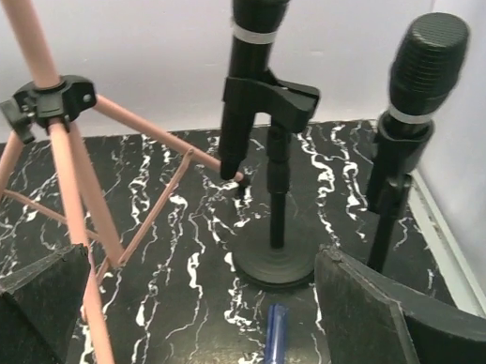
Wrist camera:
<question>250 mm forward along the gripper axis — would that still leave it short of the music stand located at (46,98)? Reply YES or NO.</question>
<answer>NO</answer>
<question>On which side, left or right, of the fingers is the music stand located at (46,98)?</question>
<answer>Left, no doubt.</answer>
